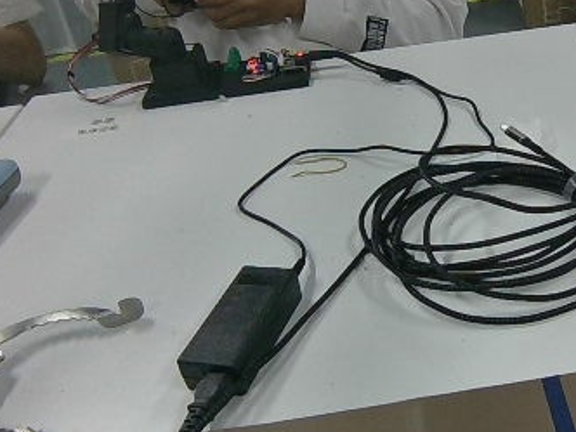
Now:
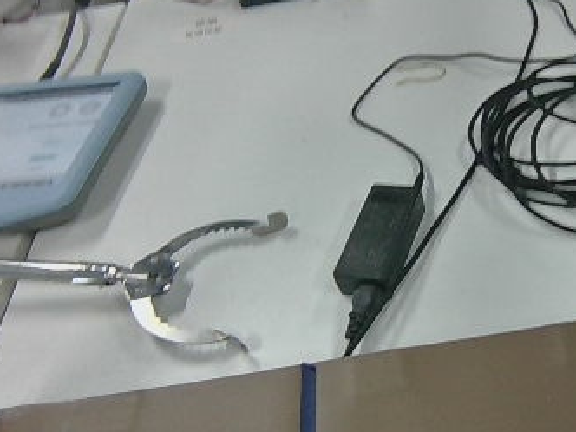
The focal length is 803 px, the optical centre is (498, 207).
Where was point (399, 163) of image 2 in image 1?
[281, 251]
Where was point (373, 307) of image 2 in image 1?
[220, 398]
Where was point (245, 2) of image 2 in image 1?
[148, 103]
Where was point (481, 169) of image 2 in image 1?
[370, 256]
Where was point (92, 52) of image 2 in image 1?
out of view
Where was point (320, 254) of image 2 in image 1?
[173, 345]
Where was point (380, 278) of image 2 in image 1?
[233, 365]
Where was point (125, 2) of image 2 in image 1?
[24, 103]
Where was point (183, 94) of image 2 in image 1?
[60, 186]
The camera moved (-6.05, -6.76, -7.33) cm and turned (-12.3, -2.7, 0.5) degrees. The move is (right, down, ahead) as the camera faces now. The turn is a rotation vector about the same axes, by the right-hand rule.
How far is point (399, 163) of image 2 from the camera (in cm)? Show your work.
In image 1: (281, 251)
Lens distortion: small
Corrected for the turn = (281, 251) rotated by (12.3, 2.7, -0.5) degrees = (319, 80)
Parallax in y = 80 - 163 = -83 px
Pixels from centre = 80 - 207 = -127 px
Depth = (focal length × move down - pixels from centre × move ahead) / parallax = (803 × (-6.76) - (-127) × (-7.33)) / (-83) = (-5428.28 - 930.91) / (-83) = -6359.19 / (-83) = 76.6 cm
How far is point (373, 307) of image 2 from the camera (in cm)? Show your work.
In image 1: (220, 398)
Lens distortion: small
Corrected for the turn = (220, 398) rotated by (12.3, 2.7, -0.5) degrees = (270, 223)
Parallax in x = 270 - 373 = -103 px
Pixels from centre = 270 - 498 = -228 px
Depth = (focal length × move right - pixels from centre × move ahead) / parallax = (803 × (-6.05) - (-228) × (-7.33)) / (-103) = (-4858.15 - 1671.24) / (-103) = -6529.39 / (-103) = 63.4 cm
